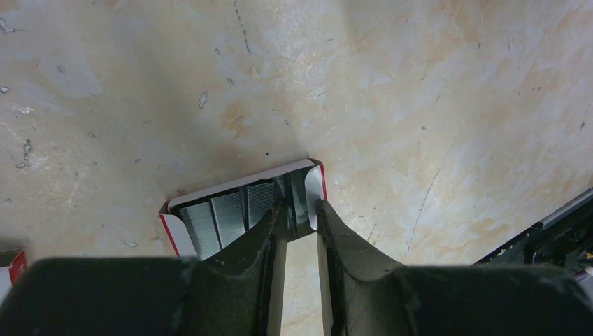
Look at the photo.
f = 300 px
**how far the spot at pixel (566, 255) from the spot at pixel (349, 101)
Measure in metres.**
about 0.291 metres

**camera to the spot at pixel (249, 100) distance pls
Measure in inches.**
about 4.9 inches

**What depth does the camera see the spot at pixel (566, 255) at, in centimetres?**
about 28.3 centimetres

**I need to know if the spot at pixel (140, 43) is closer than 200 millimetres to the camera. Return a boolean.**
true

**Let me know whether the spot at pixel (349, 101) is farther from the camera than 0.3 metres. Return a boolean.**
false

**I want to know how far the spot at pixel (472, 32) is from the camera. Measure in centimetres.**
about 15.3 centimetres

